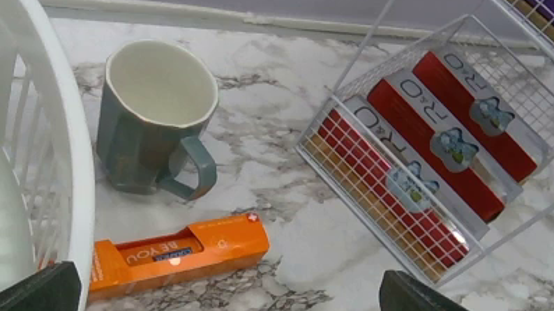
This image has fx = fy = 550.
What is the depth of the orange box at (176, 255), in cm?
44.7
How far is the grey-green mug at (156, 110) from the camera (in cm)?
43.2
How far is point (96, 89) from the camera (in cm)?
51.1
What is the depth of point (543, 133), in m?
0.746
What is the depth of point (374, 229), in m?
0.540
